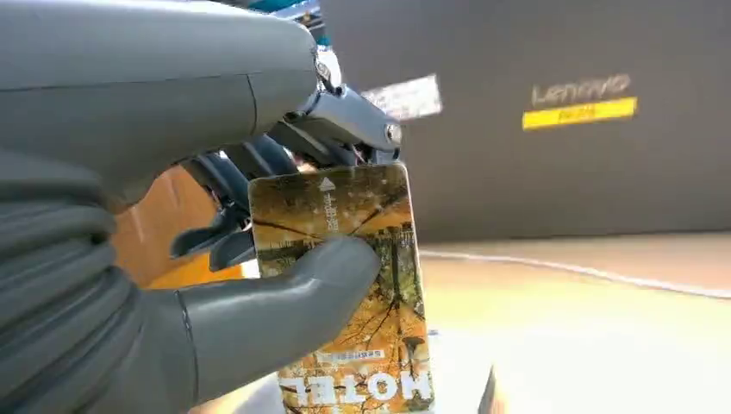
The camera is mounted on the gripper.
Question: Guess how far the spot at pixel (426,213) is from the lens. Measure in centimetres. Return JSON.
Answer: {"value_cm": 37.5}

